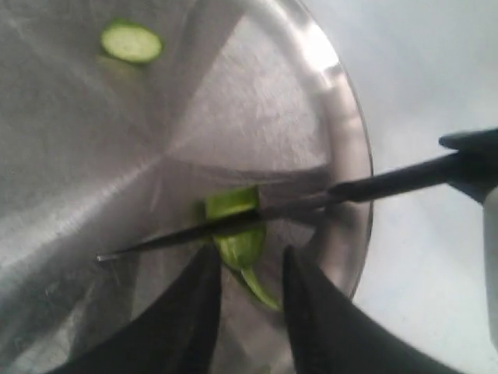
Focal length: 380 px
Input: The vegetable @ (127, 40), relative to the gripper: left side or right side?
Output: left
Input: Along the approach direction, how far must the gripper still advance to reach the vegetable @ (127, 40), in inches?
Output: ~3.2 in
